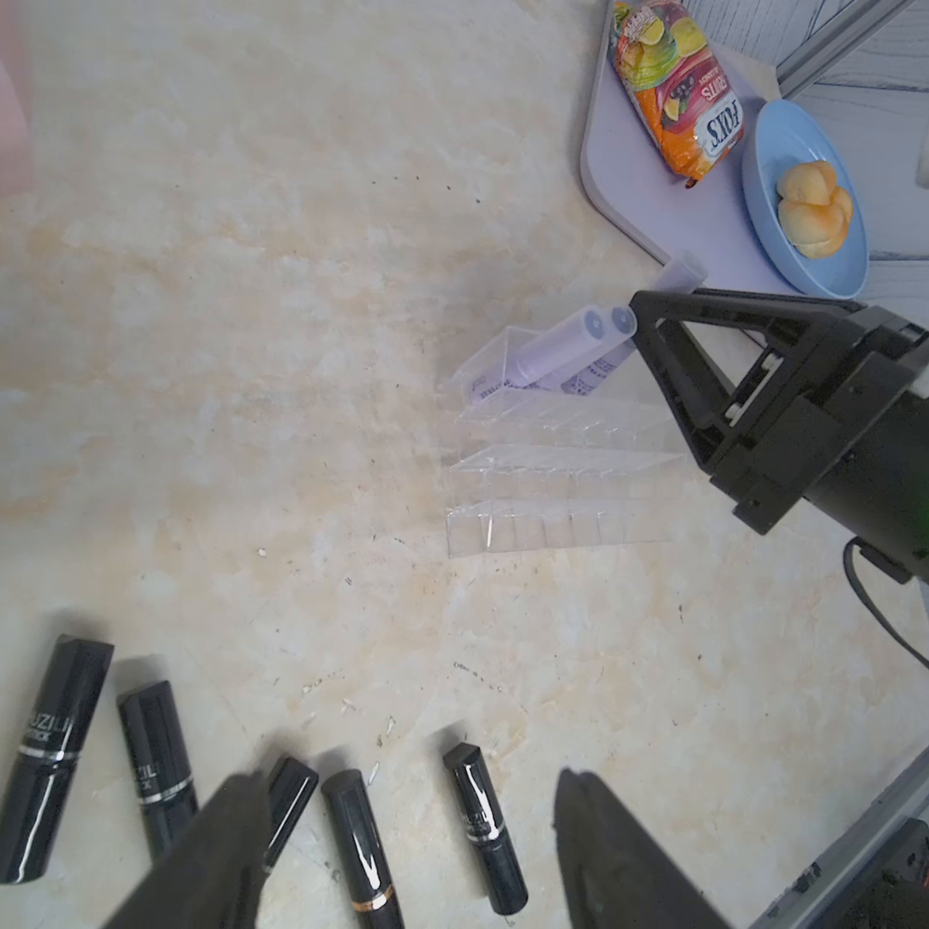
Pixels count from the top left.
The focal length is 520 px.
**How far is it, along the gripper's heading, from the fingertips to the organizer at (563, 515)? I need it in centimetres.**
22.8cm

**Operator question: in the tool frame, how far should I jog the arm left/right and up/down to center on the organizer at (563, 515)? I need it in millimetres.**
106mm right; 75mm down

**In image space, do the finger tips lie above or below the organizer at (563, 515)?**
below

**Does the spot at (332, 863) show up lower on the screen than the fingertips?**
yes

